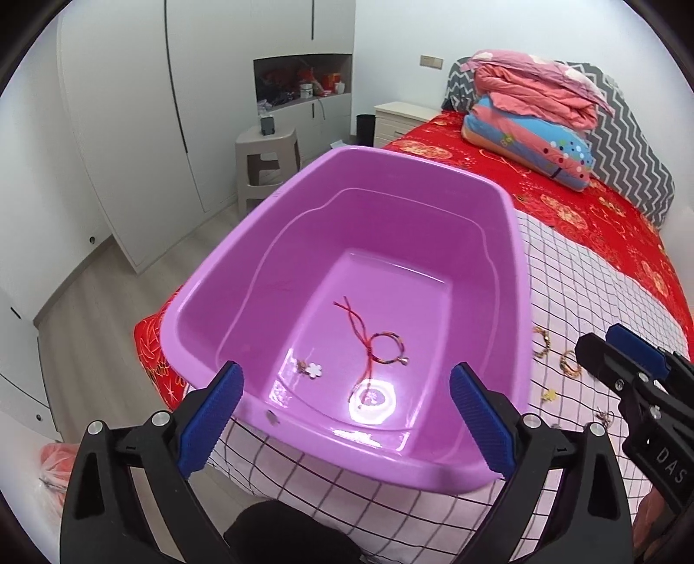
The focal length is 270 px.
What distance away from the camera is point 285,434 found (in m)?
0.120

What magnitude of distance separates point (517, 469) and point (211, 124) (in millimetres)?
1577

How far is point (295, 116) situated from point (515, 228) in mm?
1804

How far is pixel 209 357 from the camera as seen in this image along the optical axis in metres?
0.195

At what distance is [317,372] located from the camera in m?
0.327

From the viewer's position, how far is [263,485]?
247mm

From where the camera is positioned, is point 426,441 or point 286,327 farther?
point 286,327

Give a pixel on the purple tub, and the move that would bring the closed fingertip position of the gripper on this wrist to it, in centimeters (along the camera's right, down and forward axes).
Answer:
(347, 173), offset (0.0, -20.5, 23.4)

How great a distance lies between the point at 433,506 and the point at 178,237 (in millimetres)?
1588

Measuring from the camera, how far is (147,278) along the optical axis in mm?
1113

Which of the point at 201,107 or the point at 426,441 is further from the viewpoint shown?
the point at 201,107

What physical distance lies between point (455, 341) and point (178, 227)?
1478 mm

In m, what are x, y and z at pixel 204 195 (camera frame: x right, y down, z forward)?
(-0.812, -0.538, 1.288)

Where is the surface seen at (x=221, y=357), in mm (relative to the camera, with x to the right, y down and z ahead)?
(-115, 62, 217)

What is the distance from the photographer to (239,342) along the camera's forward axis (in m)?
0.244

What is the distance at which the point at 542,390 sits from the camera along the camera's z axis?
1.007 feet

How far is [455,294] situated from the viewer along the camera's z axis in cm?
39.1
